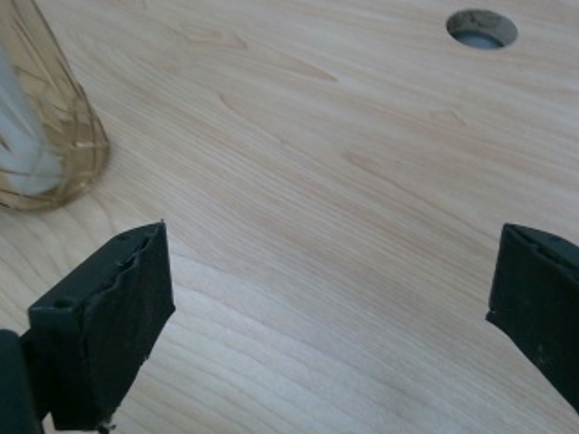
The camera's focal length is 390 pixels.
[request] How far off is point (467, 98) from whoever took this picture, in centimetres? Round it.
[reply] Around 24 centimetres.
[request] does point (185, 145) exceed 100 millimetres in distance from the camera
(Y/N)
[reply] Y
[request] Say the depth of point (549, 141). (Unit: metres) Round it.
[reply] I'd estimate 0.22 metres.
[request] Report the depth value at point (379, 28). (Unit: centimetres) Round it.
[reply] Close to 28 centimetres.
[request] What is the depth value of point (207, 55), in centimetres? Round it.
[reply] The depth is 27 centimetres.
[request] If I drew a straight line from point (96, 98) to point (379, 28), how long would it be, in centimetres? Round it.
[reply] ~20 centimetres
